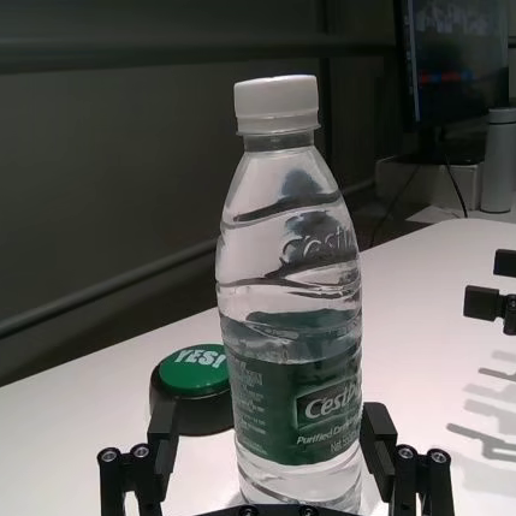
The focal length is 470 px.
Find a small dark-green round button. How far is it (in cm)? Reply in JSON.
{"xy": [191, 378], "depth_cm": 34.6}
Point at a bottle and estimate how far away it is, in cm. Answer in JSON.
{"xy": [288, 251], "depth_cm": 18.5}
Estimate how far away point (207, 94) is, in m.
1.077
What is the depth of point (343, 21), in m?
1.261
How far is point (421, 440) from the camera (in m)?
0.314
